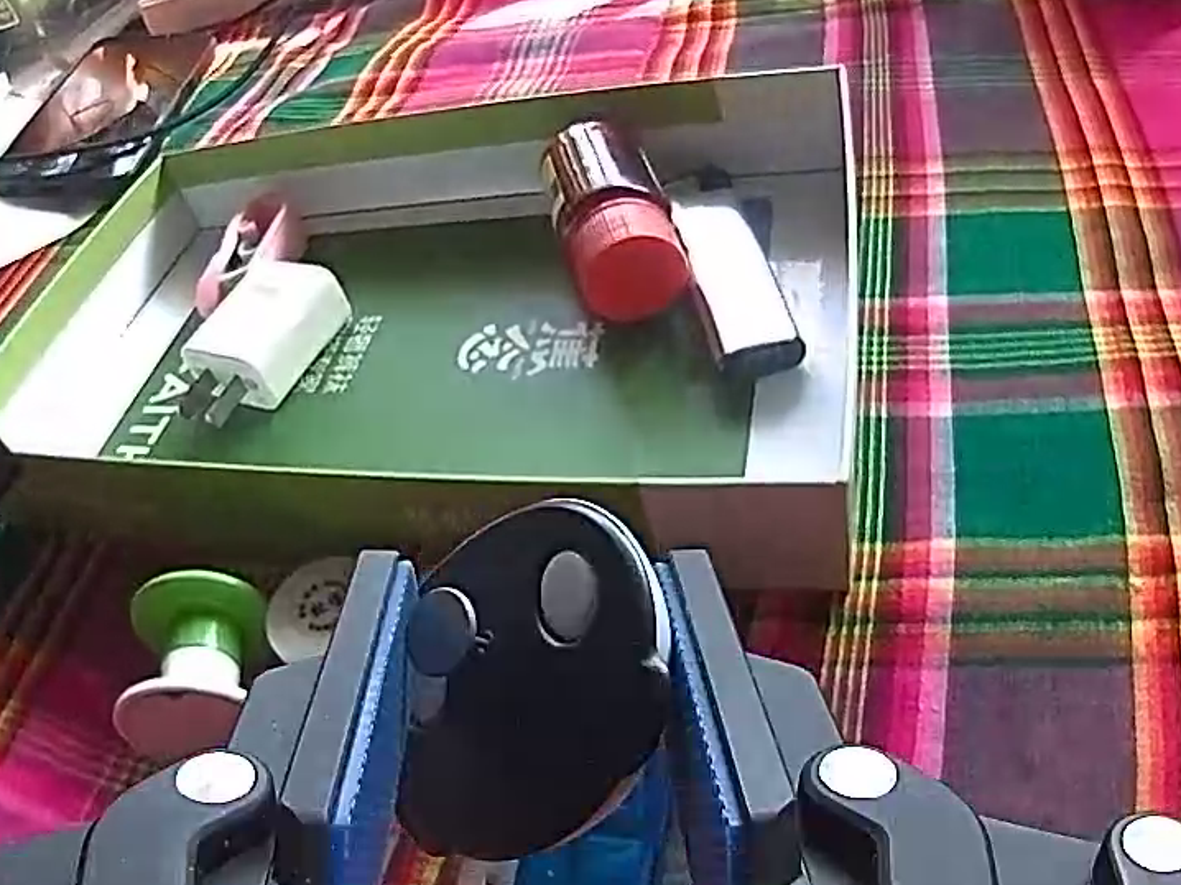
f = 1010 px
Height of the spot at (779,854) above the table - 92mm
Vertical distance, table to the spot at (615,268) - 23mm
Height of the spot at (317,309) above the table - 17mm
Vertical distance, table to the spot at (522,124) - 29mm
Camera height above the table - 174mm
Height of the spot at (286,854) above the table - 102mm
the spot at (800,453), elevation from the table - 0mm
